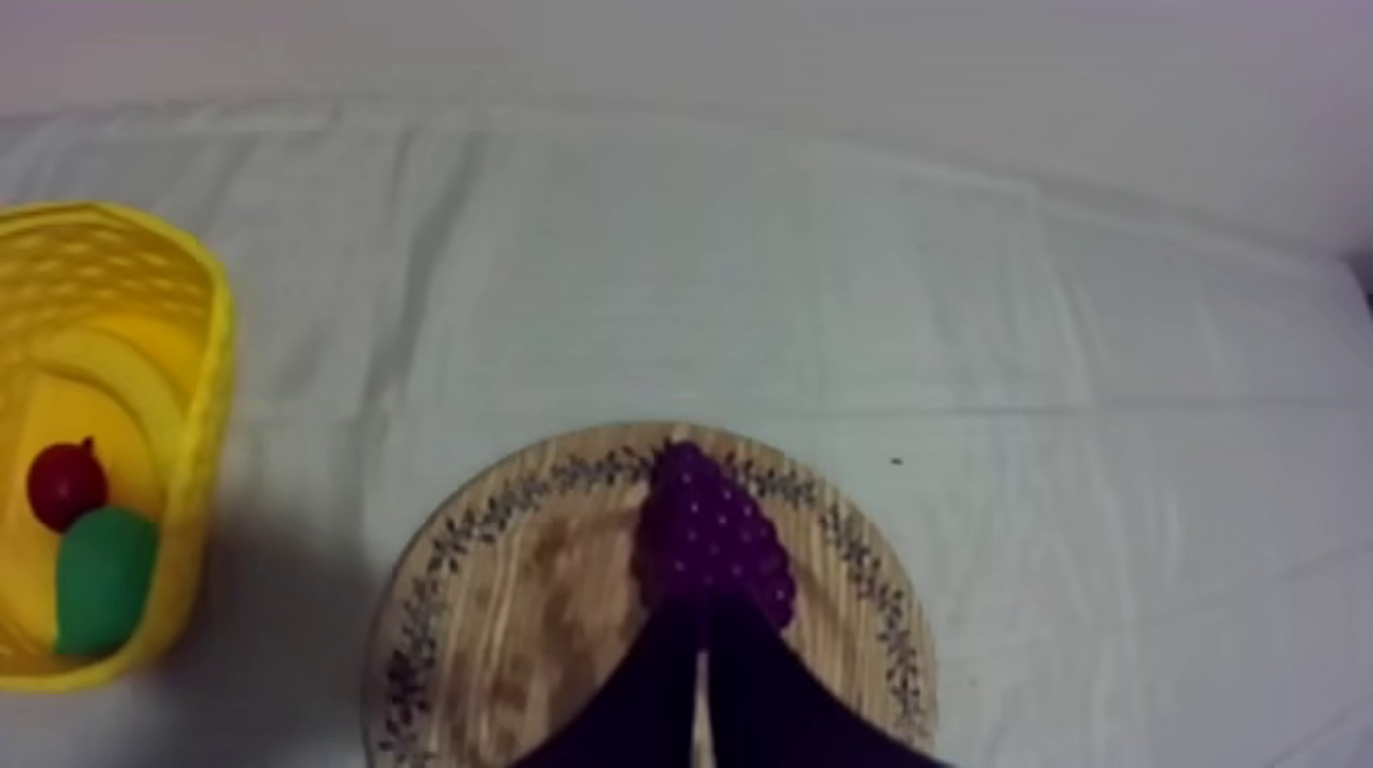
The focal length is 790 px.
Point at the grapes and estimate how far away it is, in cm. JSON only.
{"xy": [707, 536], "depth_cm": 46.4}
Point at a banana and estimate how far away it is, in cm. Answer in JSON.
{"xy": [95, 378], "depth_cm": 37.7}
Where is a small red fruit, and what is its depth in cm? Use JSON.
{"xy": [66, 481], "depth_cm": 34.2}
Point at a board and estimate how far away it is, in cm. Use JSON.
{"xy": [493, 632], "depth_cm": 42.8}
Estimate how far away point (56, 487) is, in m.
0.338
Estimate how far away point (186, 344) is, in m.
0.391
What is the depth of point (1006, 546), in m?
0.512
